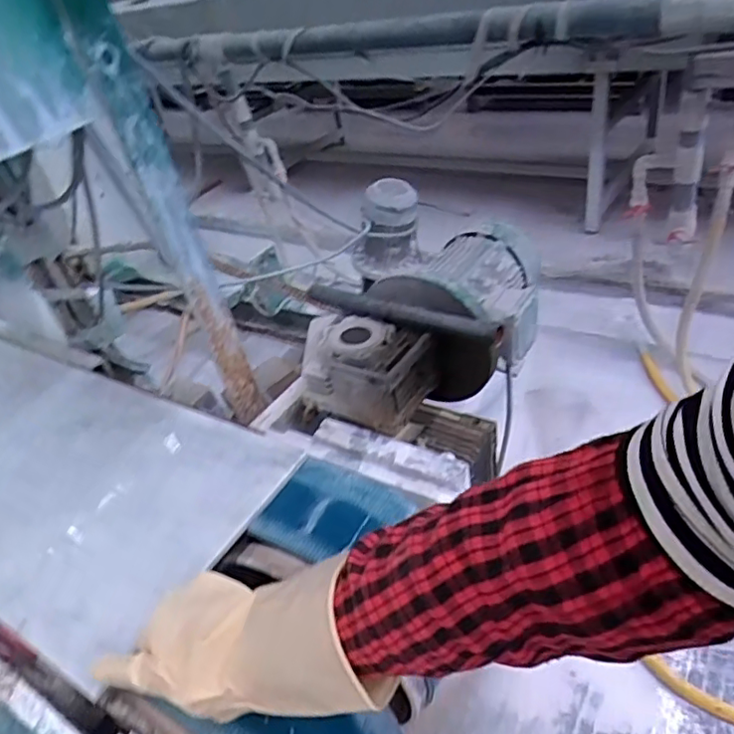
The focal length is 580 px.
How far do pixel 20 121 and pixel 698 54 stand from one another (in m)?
1.455

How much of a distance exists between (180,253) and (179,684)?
0.471 meters

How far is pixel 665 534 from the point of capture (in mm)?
217

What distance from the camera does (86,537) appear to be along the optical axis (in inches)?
25.09

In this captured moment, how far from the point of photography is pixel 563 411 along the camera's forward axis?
6.283ft

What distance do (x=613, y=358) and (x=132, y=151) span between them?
1985 millimetres

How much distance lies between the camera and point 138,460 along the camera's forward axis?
0.719m

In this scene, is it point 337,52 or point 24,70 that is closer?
point 24,70

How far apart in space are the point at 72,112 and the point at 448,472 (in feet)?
1.721

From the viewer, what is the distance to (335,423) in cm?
76.8

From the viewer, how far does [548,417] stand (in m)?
1.896

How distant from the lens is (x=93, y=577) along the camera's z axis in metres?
0.586

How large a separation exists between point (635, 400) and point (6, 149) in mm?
1916

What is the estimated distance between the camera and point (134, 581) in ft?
1.885

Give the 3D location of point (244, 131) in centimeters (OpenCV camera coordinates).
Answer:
(-47.8, -91.5, 227.2)

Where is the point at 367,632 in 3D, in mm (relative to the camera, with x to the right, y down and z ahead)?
(0, 148, 327)

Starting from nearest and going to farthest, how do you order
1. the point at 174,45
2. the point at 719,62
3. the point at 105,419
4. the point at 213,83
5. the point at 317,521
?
the point at 317,521
the point at 105,419
the point at 719,62
the point at 174,45
the point at 213,83

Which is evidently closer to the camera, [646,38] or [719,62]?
[719,62]

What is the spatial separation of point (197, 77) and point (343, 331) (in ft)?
5.371

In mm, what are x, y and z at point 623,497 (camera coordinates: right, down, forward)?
(104, 53, 236)

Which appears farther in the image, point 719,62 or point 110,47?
point 719,62

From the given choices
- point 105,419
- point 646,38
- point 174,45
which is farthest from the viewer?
point 174,45

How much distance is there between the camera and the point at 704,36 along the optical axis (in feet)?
4.412
